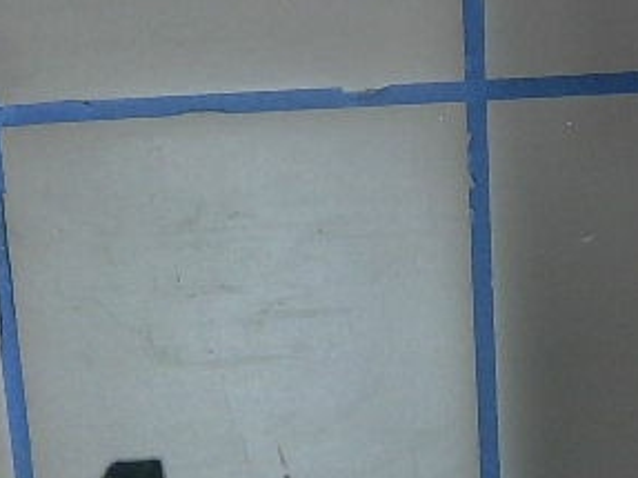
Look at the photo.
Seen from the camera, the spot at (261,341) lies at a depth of 521 millimetres.
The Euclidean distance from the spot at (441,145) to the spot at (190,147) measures 121 millimetres.
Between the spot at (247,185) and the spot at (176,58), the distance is 69 millimetres.
